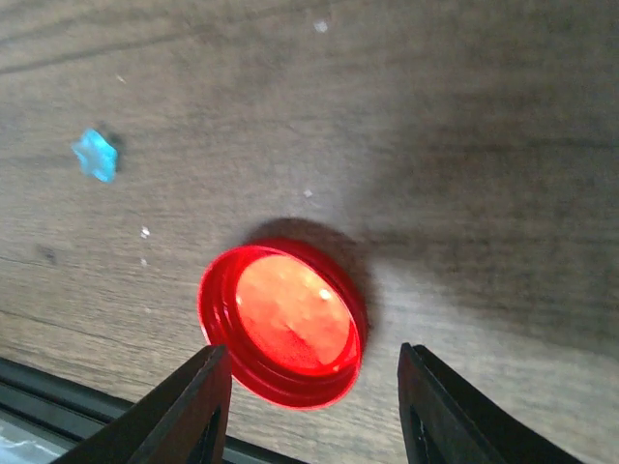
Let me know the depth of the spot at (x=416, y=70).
3.9in
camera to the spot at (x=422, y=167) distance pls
4.2in
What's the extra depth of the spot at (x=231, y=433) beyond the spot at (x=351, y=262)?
2.3in
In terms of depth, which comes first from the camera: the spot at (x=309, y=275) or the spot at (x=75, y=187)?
the spot at (x=309, y=275)
